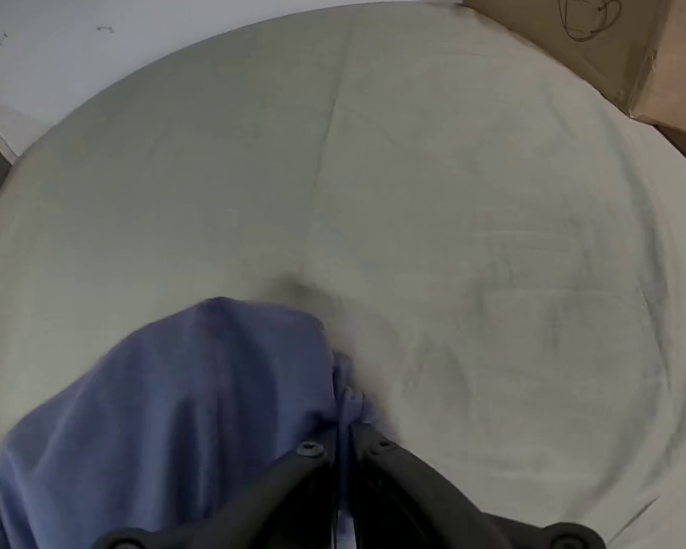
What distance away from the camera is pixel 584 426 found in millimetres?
105

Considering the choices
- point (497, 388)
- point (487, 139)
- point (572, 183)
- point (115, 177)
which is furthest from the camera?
point (115, 177)

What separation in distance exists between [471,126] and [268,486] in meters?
0.27

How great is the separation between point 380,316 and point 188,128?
289mm

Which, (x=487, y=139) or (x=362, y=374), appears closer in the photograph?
(x=362, y=374)

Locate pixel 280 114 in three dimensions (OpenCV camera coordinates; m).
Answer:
(-0.059, -0.153, 0.261)

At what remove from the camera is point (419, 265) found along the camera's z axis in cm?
16.1

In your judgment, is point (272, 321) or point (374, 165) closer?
point (272, 321)

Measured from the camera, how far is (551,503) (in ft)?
0.29

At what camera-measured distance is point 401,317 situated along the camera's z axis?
5.78 inches

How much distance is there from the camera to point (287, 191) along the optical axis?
0.20m

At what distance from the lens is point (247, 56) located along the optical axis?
0.39m

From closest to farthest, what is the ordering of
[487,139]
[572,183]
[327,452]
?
[327,452] < [572,183] < [487,139]

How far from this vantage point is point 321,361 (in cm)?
11.4

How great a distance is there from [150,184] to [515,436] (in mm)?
324

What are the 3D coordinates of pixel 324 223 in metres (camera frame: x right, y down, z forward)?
(-0.011, -0.031, 0.182)

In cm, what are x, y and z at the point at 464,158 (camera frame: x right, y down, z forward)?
(8.8, -8.7, 20.3)

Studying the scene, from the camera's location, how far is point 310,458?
77 millimetres

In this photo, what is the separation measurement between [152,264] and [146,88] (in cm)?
47.4

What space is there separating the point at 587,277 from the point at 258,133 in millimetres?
275

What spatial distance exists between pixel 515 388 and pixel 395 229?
0.355 feet

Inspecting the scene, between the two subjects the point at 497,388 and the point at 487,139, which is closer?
the point at 497,388

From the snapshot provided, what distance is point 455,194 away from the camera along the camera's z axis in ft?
0.61
